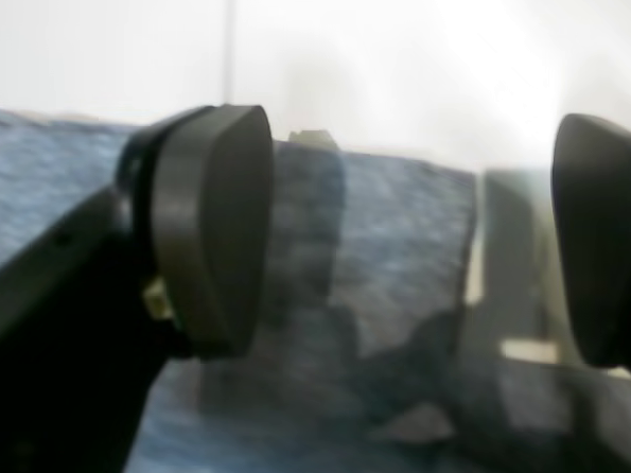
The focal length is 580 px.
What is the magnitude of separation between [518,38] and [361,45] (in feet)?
0.111

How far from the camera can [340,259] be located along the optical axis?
5.37 inches

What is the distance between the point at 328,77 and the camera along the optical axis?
130mm

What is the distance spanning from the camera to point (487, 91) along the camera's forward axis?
118 mm

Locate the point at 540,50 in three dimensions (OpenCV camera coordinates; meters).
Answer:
(0.046, -0.038, 0.112)

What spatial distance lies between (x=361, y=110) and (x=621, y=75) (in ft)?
0.182

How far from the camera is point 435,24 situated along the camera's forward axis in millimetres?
119

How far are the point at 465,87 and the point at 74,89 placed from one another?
0.097 metres

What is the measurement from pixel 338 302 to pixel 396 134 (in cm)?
4.1

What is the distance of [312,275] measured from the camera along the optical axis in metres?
0.138

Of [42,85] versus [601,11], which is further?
[42,85]

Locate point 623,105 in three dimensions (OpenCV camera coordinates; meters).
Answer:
(0.063, -0.027, 0.109)

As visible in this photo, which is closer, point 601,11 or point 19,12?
point 601,11

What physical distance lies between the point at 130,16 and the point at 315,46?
0.046 metres

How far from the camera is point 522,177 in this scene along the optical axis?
0.121m

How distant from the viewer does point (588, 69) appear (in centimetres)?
11.0

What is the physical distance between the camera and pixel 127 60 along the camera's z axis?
0.146 m

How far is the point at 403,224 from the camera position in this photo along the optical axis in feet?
0.431

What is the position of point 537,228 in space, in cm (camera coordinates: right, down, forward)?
(4.9, -0.2, 12.3)
